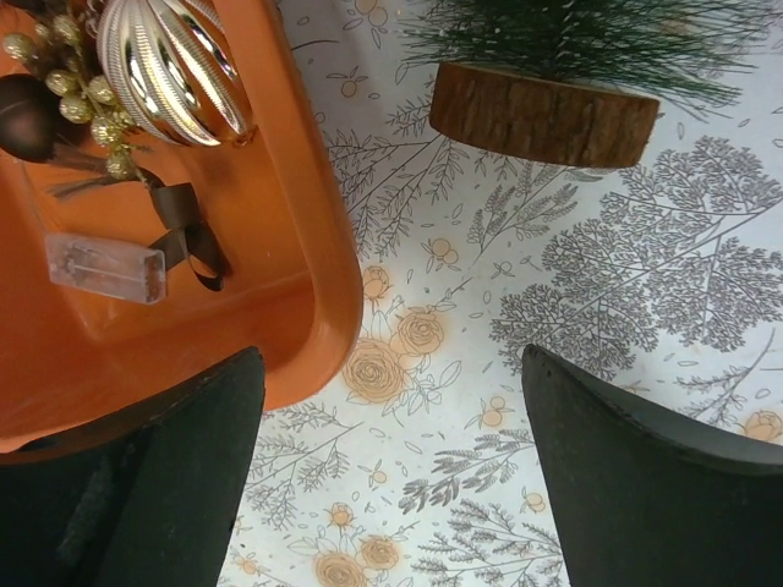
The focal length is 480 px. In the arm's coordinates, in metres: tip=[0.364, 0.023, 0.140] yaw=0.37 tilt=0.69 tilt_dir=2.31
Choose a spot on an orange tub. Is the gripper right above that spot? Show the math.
Orange tub: at (82, 355)
Going straight down, the gripper lands at: (457, 282)
Gap right in the image ≈ -0.255 m
Gap up in the image ≈ -0.059 m
Image right, in the arm's axes = (cos(yaw), sin(yaw)) = (cos(0.37), sin(0.37)) = (0.932, 0.362)
Image up, in the arm's axes = (-sin(yaw), cos(yaw)) = (-0.362, 0.932)
Move = gap right · image right + gap up · image up = -0.255 · (0.932, 0.362) + (-0.059) · (-0.362, 0.932) = (-0.216, -0.147) m
New position = tip + move = (0.364, 0.023) + (-0.216, -0.147) = (0.148, -0.124) m
Distance to move = √((-0.216)² + (-0.147)²) = 0.261 m
Lined up (within 0.02 m)? 0.261 ≥ 0.02, so no
